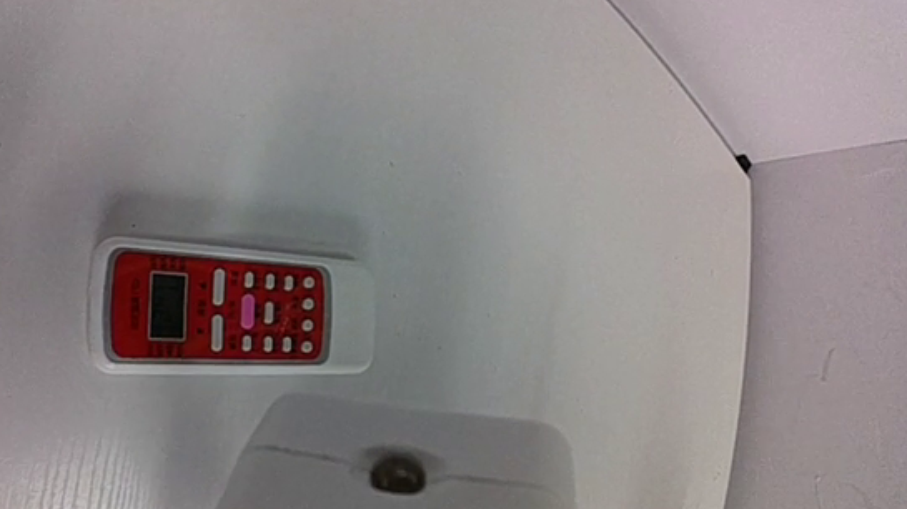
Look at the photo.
the shorter red-faced remote depth from viewpoint:
216 millimeters.
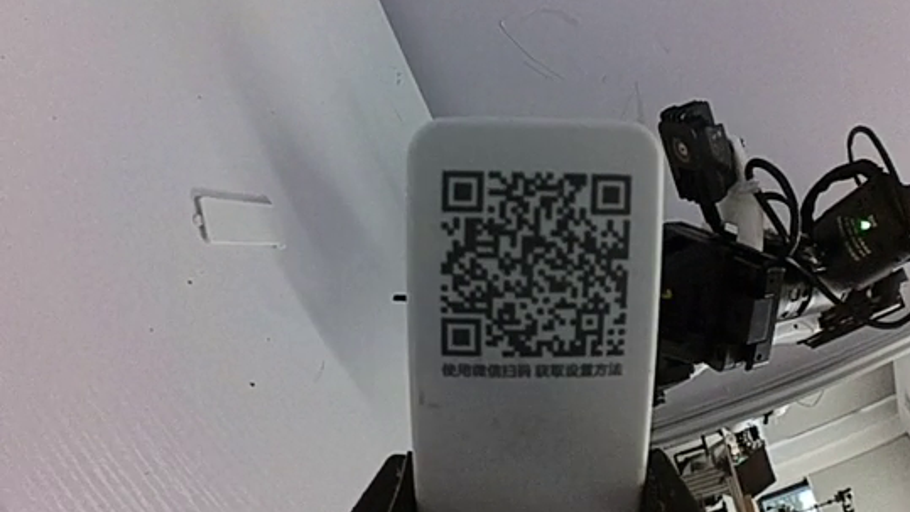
the white remote control depth from viewpoint:
83 millimeters.
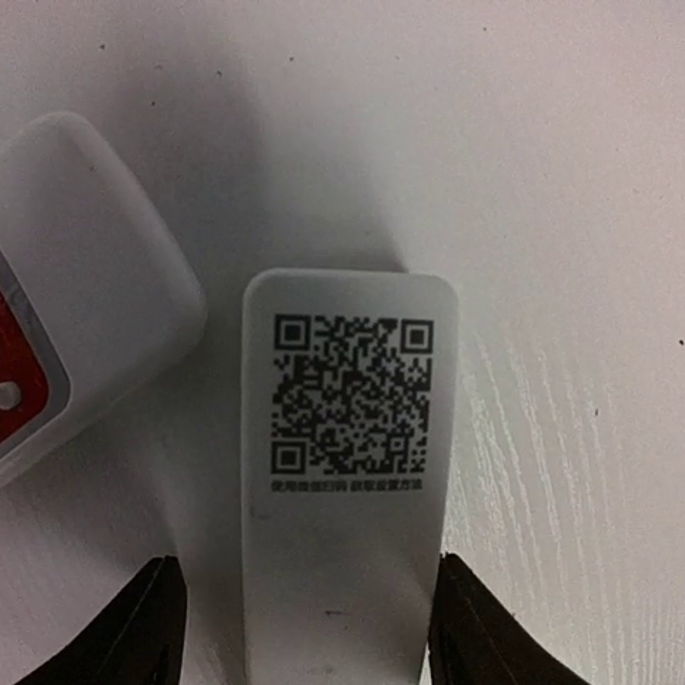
the QR sticker depth from viewpoint:
74 millimeters.
